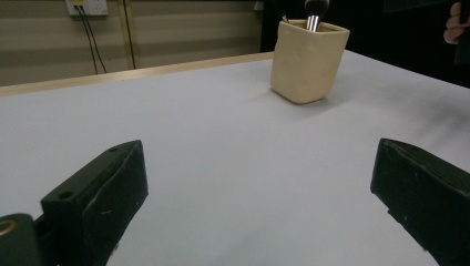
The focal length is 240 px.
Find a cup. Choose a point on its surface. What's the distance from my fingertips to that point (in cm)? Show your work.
Where the fingertips would meet: at (255, 149), depth ≈ 11.4 cm
Cup: at (307, 54), depth ≈ 32.7 cm
Ahead = object depth - fingertip depth = 32.7 - 11.4 = 21.3 cm
Right of the fingertips ≈ 8.9 cm
Down from the fingertips ≈ -11.4 cm
Distance = √(ahead² + right² + down²) = √(21.3² + 8.9² + (-11.4)²) = 25.7 cm
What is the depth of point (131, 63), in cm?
143.4
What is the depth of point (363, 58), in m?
0.63
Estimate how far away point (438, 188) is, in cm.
6.4
